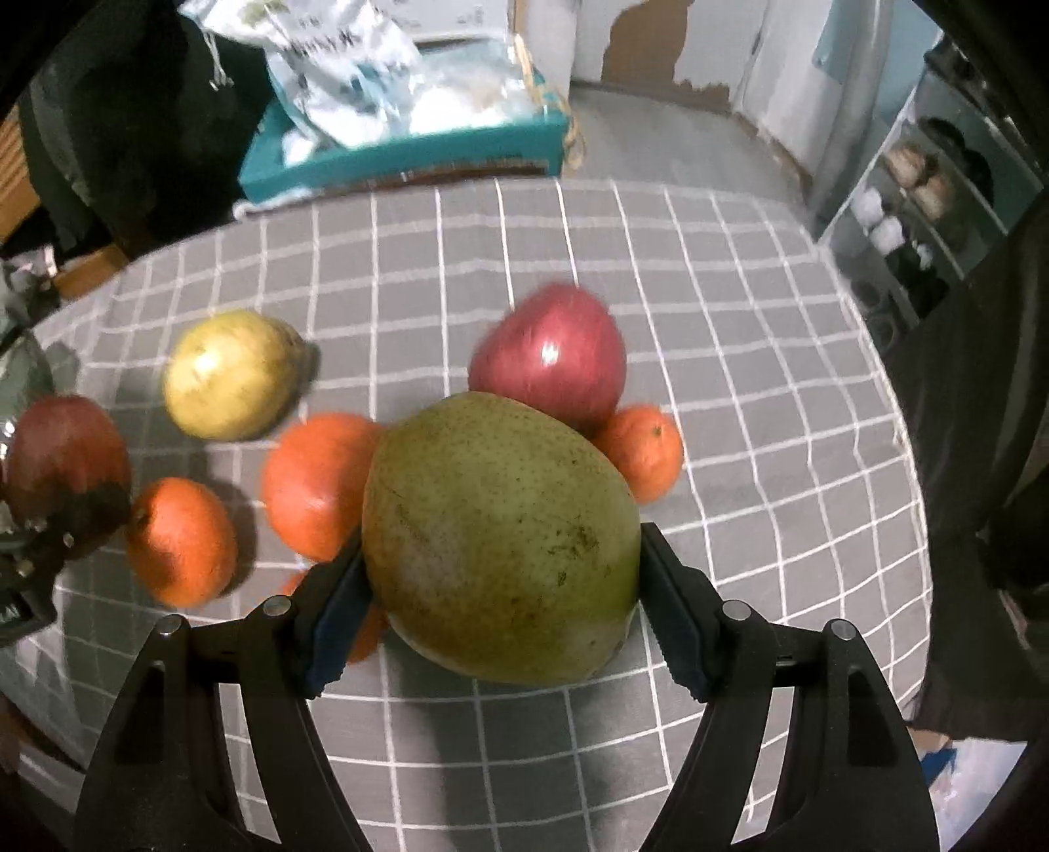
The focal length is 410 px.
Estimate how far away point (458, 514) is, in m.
0.08
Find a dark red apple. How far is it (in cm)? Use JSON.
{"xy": [555, 353], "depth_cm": 14.6}
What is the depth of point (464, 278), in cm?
22.3
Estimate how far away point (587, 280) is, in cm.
22.8
